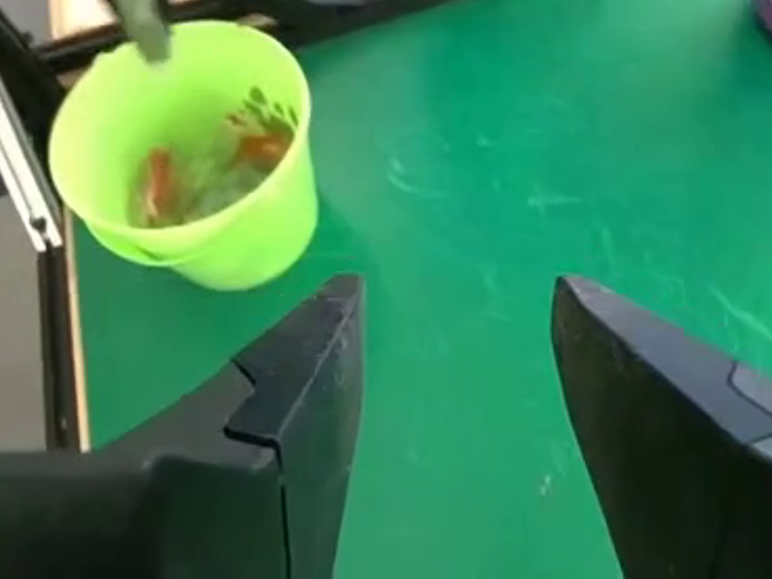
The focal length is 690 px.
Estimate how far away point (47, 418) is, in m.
0.420
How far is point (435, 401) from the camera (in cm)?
40.3
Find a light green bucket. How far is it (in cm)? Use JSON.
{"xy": [137, 108], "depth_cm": 42.8}
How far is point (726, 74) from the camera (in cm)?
50.2
